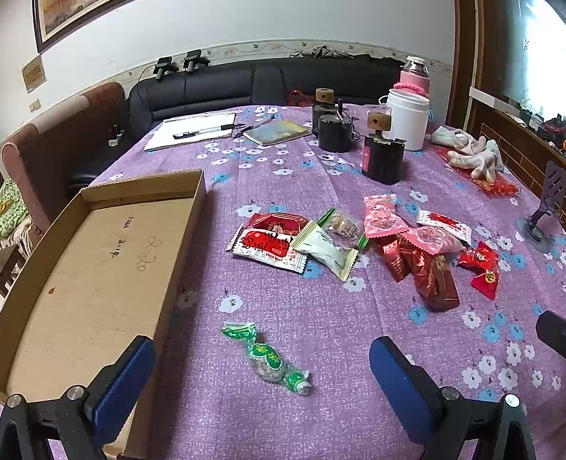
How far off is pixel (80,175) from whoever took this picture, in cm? Somewhere near 100.0 centimeters.
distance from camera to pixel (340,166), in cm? Depth: 36.9 centimeters.
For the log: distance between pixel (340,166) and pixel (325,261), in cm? Looks like 19.7 centimeters.
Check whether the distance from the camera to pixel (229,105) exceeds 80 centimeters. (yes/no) Yes.
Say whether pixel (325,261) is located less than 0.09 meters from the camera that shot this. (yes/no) No.
